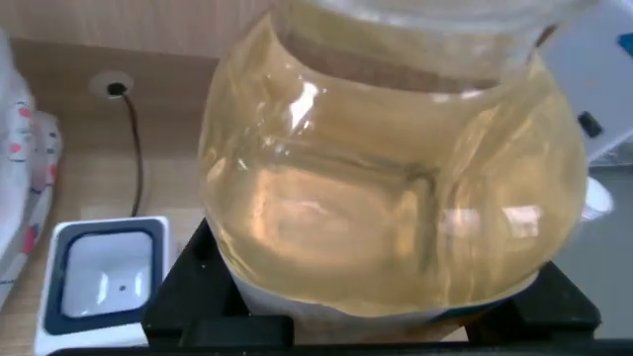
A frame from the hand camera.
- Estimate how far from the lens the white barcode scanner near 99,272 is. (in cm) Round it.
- I'd estimate 29 centimetres.
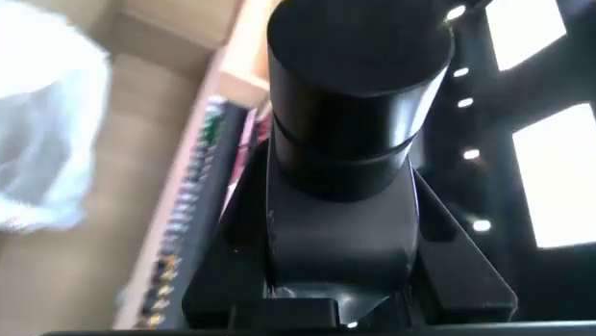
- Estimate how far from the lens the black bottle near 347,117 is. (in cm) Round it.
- I'd estimate 6 centimetres.
